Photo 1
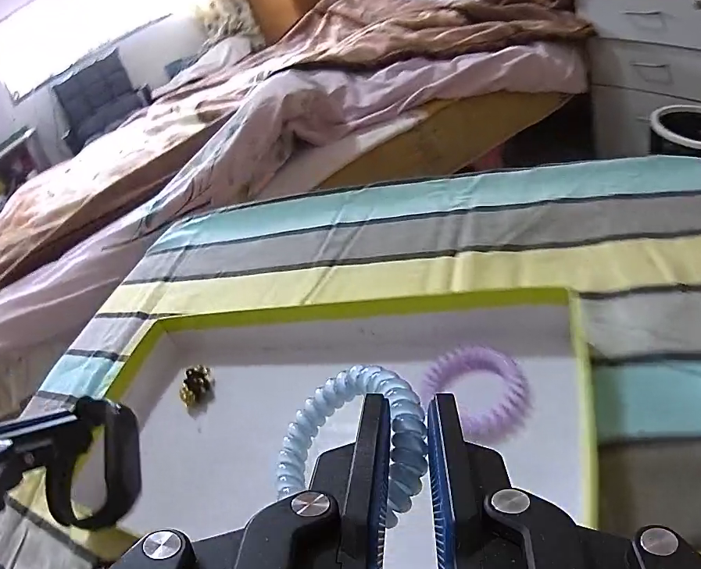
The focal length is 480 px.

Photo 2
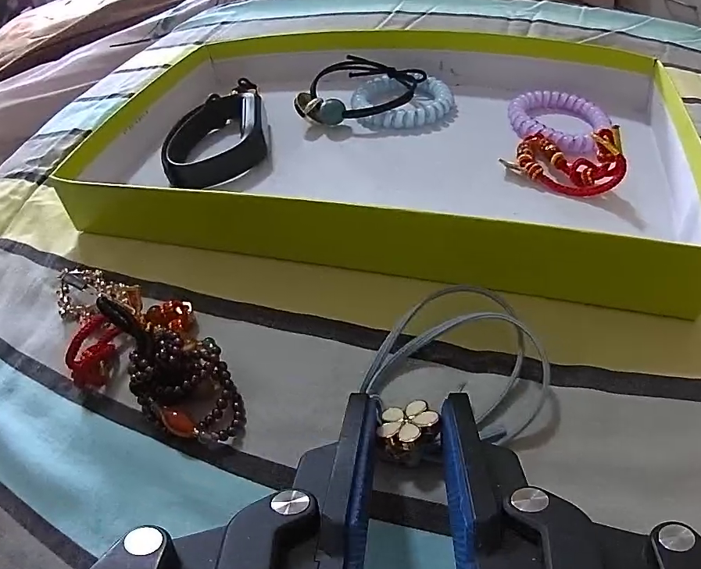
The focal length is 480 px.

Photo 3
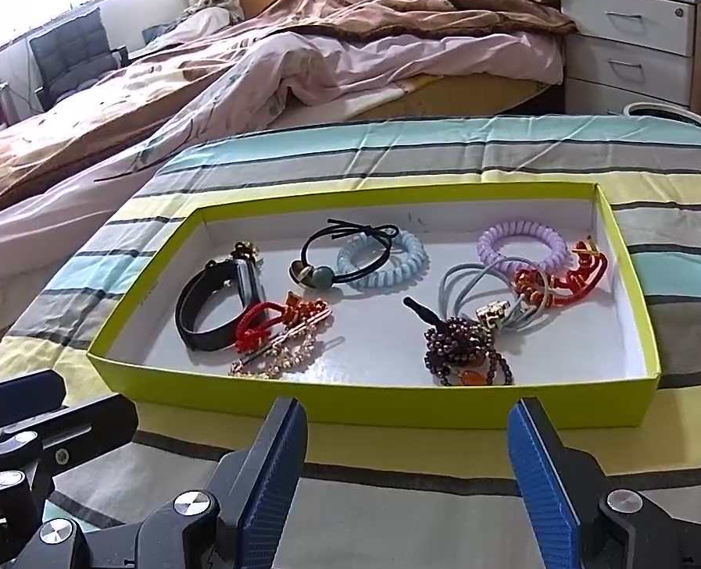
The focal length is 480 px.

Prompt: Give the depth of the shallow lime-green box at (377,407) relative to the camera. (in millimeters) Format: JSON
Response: {"result_mm": 192}

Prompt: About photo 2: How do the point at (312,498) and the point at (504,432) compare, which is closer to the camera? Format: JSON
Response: {"result": "point at (312,498)"}

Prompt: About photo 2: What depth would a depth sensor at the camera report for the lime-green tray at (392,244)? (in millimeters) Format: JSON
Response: {"result_mm": 151}

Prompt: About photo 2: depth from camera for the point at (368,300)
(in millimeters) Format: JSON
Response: {"result_mm": 160}

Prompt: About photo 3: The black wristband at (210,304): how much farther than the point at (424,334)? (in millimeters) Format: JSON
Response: {"result_mm": 75}

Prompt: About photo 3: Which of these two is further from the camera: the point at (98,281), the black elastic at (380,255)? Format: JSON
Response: {"result": "point at (98,281)"}

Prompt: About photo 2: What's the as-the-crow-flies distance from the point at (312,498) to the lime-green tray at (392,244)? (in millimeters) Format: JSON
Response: {"result_mm": 90}

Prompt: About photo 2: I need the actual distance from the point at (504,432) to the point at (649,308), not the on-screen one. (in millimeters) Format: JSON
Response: {"result_mm": 65}

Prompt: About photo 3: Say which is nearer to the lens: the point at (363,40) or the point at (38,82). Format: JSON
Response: {"result": "point at (363,40)"}

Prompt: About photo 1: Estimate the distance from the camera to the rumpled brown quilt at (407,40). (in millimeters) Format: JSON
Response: {"result_mm": 1039}

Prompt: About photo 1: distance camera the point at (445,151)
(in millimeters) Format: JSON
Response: {"result_mm": 1004}

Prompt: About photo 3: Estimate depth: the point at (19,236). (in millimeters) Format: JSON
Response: {"result_mm": 623}

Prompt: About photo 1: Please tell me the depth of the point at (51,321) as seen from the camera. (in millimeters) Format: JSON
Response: {"result_mm": 668}

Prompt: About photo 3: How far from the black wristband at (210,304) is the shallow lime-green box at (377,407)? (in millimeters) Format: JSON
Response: {"result_mm": 148}

